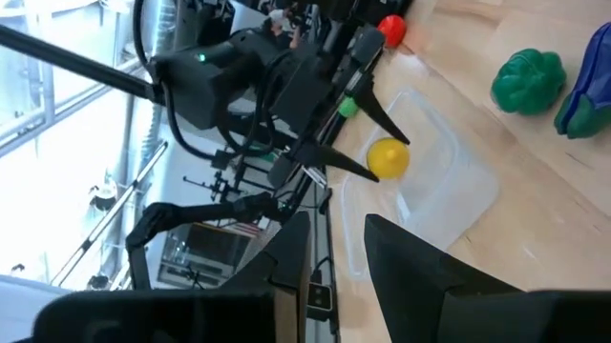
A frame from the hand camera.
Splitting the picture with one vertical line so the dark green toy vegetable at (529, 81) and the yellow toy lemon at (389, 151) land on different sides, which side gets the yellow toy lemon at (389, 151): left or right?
left
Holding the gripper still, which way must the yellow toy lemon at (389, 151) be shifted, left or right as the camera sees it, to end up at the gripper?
left
